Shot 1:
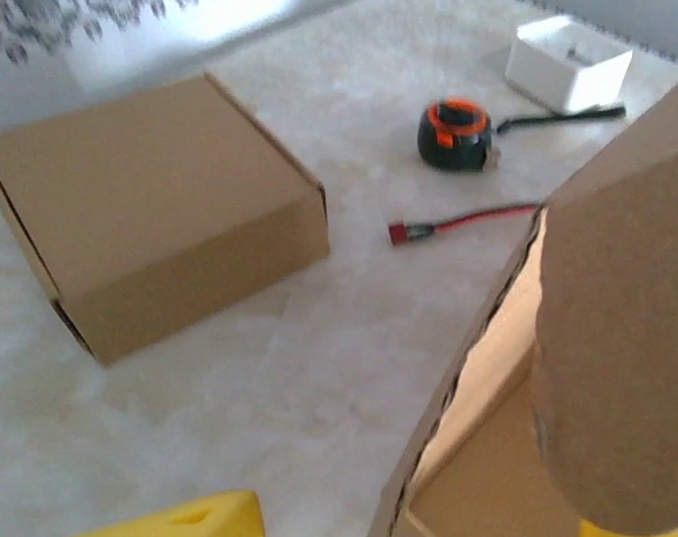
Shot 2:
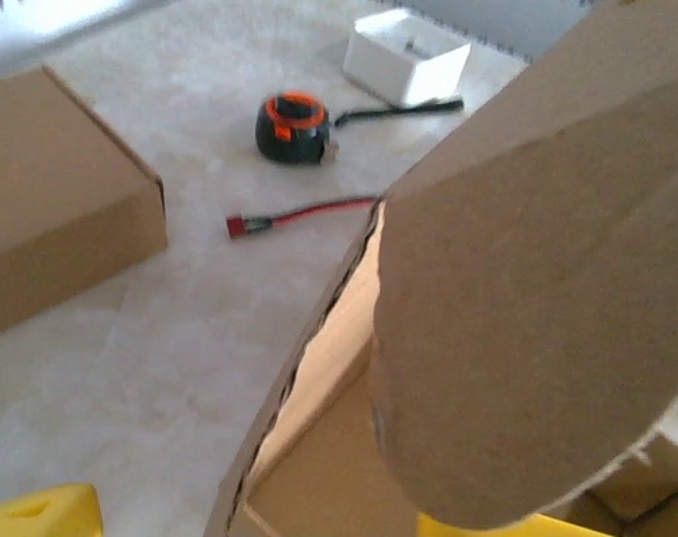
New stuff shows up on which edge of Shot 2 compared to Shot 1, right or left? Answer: Right.
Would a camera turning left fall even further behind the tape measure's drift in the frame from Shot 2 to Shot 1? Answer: Yes.
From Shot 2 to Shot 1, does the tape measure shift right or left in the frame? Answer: Right.
